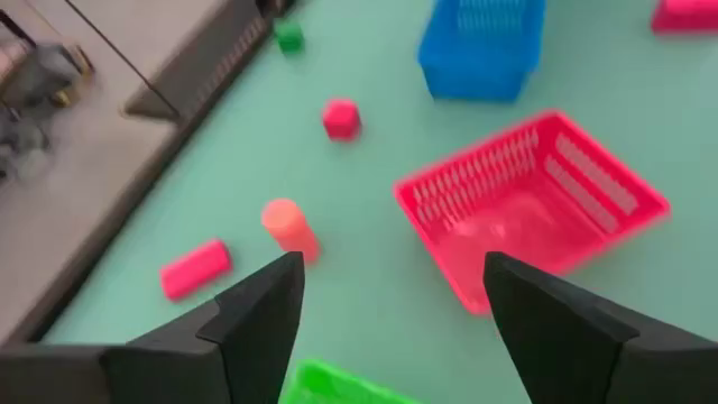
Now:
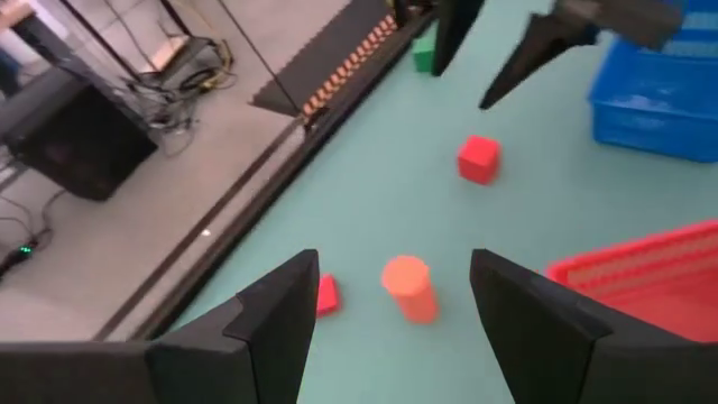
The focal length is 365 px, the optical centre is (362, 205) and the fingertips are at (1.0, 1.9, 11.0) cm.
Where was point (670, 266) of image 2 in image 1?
[485, 178]
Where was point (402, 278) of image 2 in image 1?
[277, 216]
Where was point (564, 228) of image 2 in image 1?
[415, 165]
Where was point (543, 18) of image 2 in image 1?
out of view
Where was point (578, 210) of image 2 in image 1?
[423, 150]
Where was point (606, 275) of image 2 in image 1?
[441, 190]
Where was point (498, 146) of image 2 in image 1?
[356, 107]
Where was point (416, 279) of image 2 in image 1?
[290, 215]
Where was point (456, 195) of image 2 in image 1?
[326, 153]
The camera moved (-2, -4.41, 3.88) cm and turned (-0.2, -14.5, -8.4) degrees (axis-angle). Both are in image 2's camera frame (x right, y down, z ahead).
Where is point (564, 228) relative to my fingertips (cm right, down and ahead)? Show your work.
In image 1: (415, 165)
Lens distortion: small
With the camera's turn undone = (415, 165) rotated by (0.2, 14.5, 8.4) degrees = (521, 177)
Shift in y = 177 - 228 = -51 px
Pixels from centre = 177 - 205 = -28 px
Depth = (focal length * move down - pixels from centre * move ahead) / shift = (365 * (-4.41) - (-28) * 3.88) / (-51) = (-1609.65 - (-108.64)) / (-51) = -1501.01 / (-51) = 29.4 cm
Right of the camera: about 16.5 cm
Down from the camera: about 1.9 cm
Offset = (right, down, depth) - fingertips = (16.5, 1.9, 29.4) - (1.0, 1.9, 11.0) = (15.5, 0.0, 18.4) cm
Between the fingers? no
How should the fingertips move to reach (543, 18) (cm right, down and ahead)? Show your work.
In image 1: out of view, so can't triangulate
Depth by eye: about 21.0 cm
Right of the camera: about 10.6 cm
Down from the camera: about -10.9 cm
Offset = (right, down, depth) - fingertips = (10.6, -10.9, 21.0) - (1.0, 1.9, 11.0) = (9.6, -12.8, 10.0) cm
Between the fingers? no
